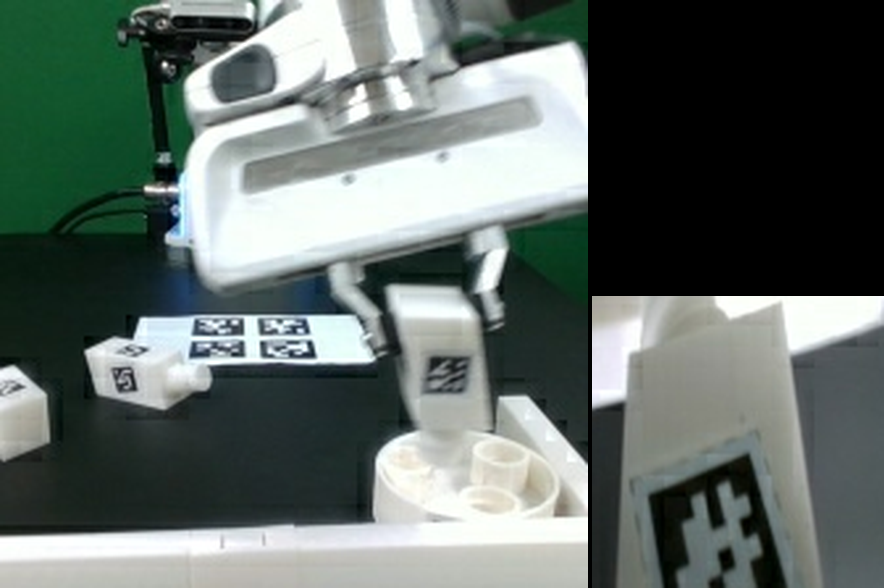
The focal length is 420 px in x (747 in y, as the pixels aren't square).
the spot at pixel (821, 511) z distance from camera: 27.3 cm
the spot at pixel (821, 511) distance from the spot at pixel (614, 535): 12.8 cm
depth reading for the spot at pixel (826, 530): 28.3 cm
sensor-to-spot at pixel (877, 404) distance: 24.8 cm
